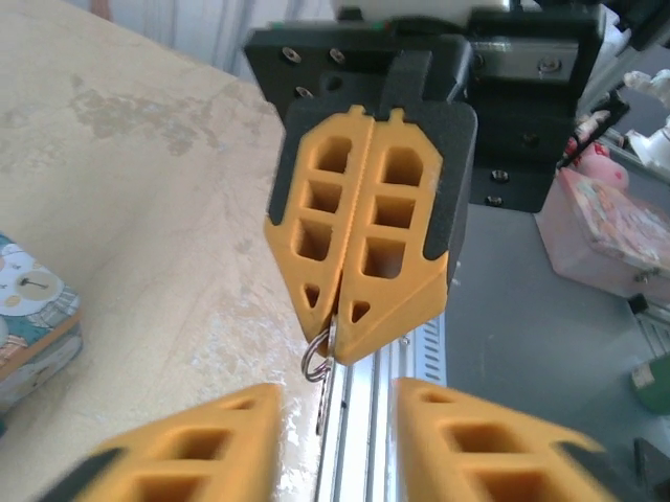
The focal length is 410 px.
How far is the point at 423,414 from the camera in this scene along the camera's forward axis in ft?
0.239

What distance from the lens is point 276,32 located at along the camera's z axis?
125mm

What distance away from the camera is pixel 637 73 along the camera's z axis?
941mm

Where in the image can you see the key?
[319,366]

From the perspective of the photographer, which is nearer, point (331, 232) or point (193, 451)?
point (193, 451)

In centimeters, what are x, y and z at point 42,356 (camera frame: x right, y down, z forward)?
(-19.7, 7.4, 27.6)

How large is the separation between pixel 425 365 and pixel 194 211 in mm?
308

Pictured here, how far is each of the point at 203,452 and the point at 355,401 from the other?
34.1 cm

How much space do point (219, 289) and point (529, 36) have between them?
355 mm

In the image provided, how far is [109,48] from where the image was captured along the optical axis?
0.568 metres

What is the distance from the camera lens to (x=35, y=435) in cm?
28.4

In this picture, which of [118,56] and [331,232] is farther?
[118,56]

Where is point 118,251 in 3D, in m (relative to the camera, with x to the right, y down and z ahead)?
(-0.204, 0.003, 0.391)

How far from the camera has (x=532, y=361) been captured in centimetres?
51.6

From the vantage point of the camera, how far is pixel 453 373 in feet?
1.505

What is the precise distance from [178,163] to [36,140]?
0.144 metres

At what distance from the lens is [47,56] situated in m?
0.512

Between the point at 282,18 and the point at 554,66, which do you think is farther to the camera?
the point at 282,18
